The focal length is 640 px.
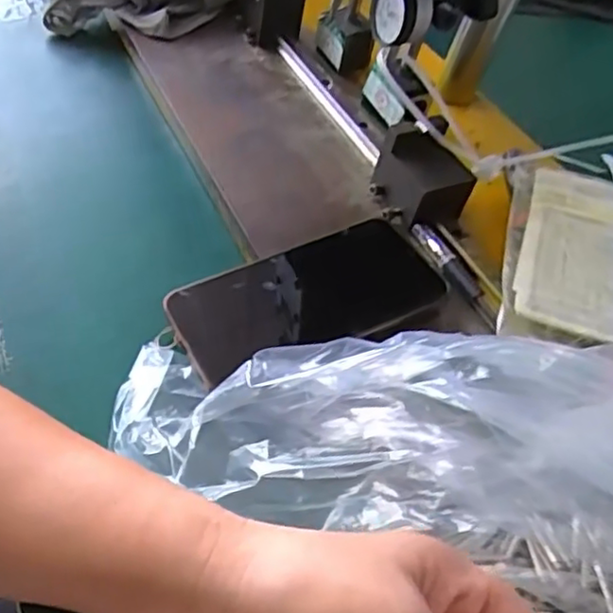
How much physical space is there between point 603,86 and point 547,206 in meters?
0.389

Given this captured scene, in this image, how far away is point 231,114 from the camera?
0.505 metres

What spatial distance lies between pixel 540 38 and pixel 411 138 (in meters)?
0.360

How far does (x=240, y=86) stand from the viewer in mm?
533

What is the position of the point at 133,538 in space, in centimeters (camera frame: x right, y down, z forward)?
(-6.9, 9.0, 24.2)

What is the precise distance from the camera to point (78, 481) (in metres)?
0.258

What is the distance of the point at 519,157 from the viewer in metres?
0.484

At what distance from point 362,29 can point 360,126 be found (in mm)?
90

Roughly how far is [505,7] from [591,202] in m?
0.156

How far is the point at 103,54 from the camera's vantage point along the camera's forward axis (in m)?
0.578

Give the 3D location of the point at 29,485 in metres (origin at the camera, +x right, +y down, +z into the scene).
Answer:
(-0.118, 0.076, 0.254)

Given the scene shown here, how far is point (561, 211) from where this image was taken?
0.450 metres

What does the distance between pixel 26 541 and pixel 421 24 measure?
37.9 centimetres

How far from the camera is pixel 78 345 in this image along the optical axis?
15.09 inches

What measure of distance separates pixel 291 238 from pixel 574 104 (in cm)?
47.2

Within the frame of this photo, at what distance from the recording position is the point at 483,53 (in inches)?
20.82

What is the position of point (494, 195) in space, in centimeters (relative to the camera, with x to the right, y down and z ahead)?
(12.2, -7.9, 49.6)

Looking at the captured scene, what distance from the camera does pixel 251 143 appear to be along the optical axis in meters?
0.485
